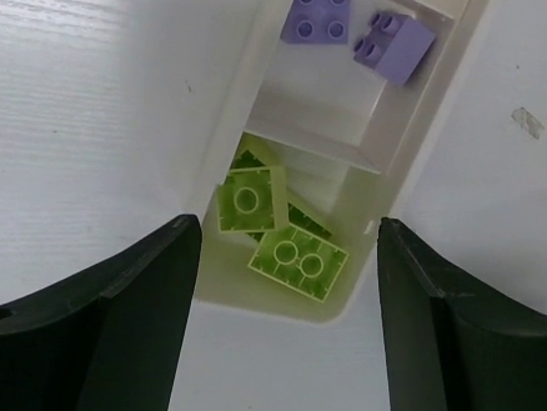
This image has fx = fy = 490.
Of the two, the surface at (301, 364) and the surface at (146, 5), the farther is the surface at (301, 364).
The z-distance from the camera to the surface at (216, 198) is 10 inches.
Along the camera's viewing axis, the surface at (26, 59) is 10 inches out.
The camera sees the surface at (15, 48) at a depth of 9 inches.
Relative to the camera, the surface at (59, 23) sits at a depth of 9 inches.
